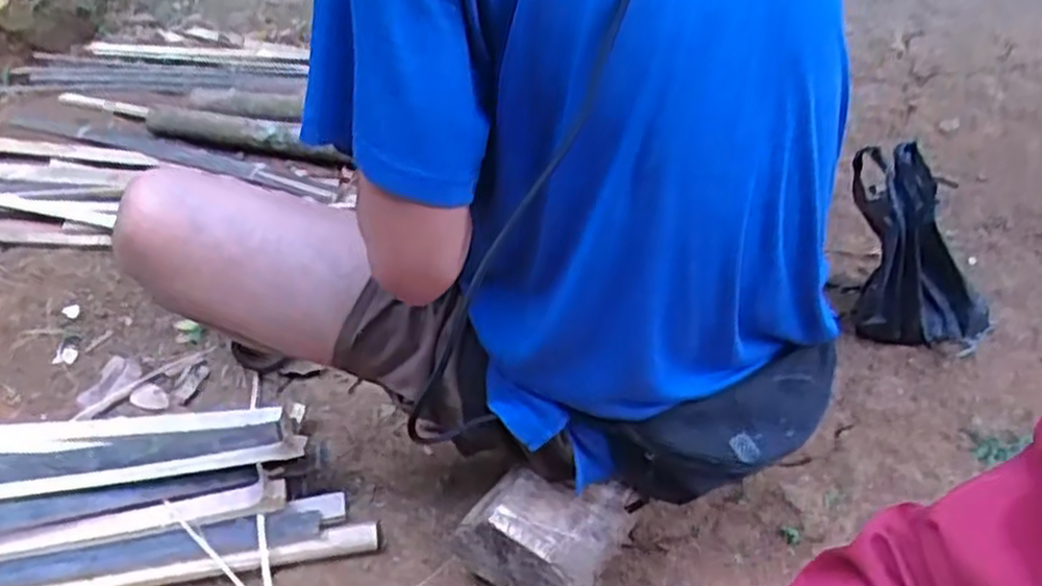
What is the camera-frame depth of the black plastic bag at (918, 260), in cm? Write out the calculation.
Opposite edges: (877, 146), (962, 354)
Physical span across the line of sight ≈ 28.2 cm
Span in the image = √((962 − 877)² + (354 − 146)²) = 225 px
Focal length ≈ 810 px
Distance from the camera = focal length × physical span ÷ span in the image = 810 × 28.2 ÷ 225 = 101.5 cm
